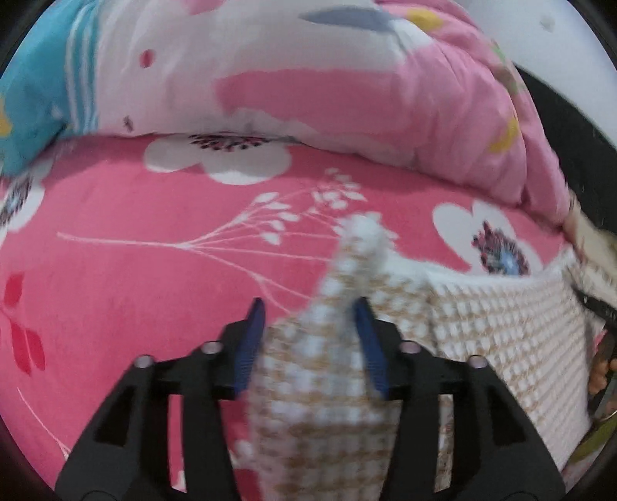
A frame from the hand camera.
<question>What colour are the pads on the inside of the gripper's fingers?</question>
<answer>Dark blue</answer>
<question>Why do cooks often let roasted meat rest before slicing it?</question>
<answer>Resting helps the meat keep more of its juices when it is cut.</answer>
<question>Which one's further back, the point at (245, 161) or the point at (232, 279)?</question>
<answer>The point at (245, 161)</answer>
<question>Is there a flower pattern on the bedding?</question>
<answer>Yes, the bedding has flowers printed on it.</answer>
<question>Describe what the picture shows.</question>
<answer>A black two-fingered gripper is over a piece of white and tan textured fabric lying on floral bedding, with more bunched-up bedding behind it.</answer>
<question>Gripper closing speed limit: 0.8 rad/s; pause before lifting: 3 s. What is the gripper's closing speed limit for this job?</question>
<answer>The gripper's closing speed limit is 0.8 rad/s.</answer>
